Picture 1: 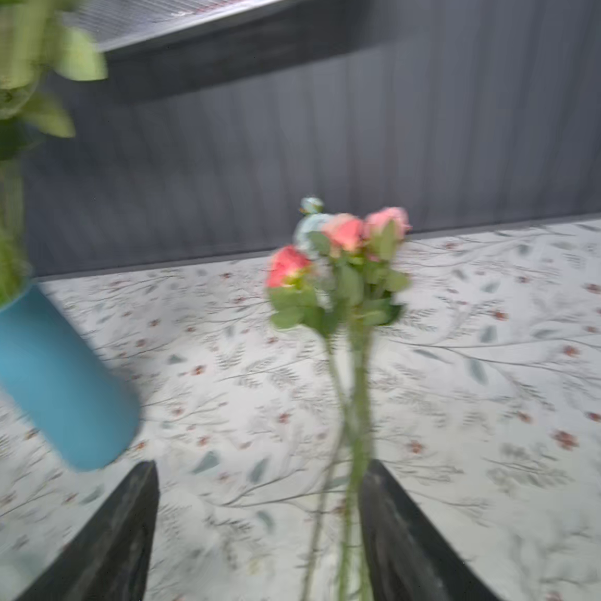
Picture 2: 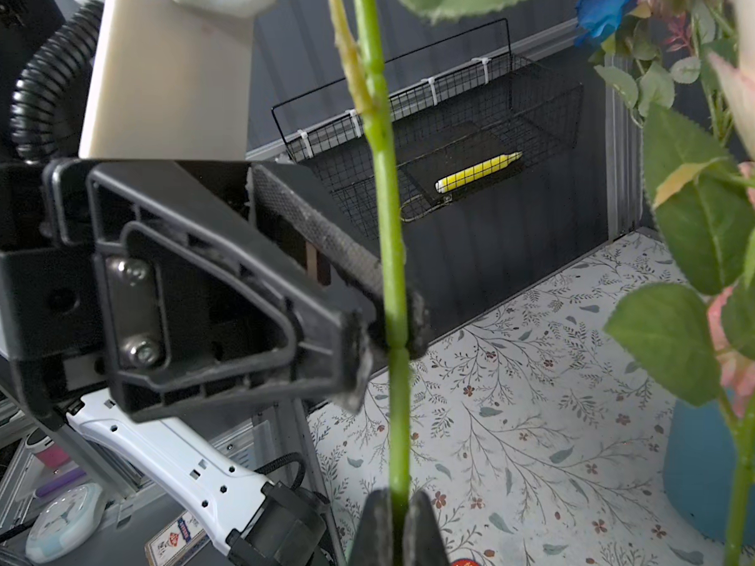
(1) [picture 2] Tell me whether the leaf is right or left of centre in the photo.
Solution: right
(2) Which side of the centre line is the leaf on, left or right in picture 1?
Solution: left
